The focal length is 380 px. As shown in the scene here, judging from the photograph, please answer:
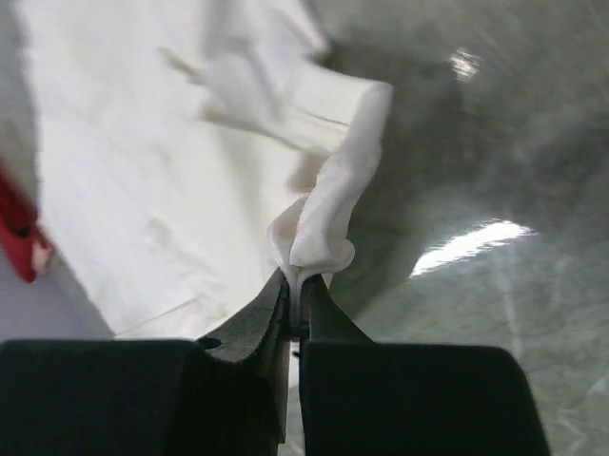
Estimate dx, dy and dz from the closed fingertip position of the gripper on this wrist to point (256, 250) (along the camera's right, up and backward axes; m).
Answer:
(-0.033, 0.002, -0.108)

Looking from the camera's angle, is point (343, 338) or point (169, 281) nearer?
point (343, 338)

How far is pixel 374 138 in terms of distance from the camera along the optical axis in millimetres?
141

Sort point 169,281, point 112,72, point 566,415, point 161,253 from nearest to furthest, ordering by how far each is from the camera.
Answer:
point 566,415 → point 112,72 → point 161,253 → point 169,281

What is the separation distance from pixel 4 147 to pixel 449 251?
718 millimetres

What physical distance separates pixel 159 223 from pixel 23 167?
0.399 m

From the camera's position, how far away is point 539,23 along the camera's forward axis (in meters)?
0.113

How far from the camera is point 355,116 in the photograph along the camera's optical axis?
0.148 meters

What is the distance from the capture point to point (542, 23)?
11.3cm

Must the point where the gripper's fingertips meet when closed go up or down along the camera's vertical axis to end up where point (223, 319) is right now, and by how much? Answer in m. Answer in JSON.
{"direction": "down", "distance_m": 0.066}

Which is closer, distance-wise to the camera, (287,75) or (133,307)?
(287,75)

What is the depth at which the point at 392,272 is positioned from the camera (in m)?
0.191

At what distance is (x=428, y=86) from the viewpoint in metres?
0.142

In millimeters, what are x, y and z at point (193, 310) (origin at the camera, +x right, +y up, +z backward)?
(-119, -85, -376)

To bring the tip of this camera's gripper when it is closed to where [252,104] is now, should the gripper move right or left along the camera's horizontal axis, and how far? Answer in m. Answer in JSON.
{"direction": "left", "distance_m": 0.027}

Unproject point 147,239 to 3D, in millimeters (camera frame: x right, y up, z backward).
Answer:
(-164, -14, -373)

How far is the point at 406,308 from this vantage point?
0.196m

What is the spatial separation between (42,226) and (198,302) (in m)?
0.460

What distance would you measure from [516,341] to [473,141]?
0.299ft

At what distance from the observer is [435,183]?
157 millimetres

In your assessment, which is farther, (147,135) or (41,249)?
(41,249)

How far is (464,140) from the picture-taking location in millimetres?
142

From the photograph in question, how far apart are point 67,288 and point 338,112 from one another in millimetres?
804

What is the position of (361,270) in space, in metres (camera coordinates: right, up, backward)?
(0.027, -0.024, -0.205)

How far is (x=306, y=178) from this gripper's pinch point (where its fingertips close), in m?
0.065

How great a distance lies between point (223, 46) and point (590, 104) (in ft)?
0.544

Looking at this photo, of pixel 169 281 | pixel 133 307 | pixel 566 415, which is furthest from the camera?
pixel 133 307
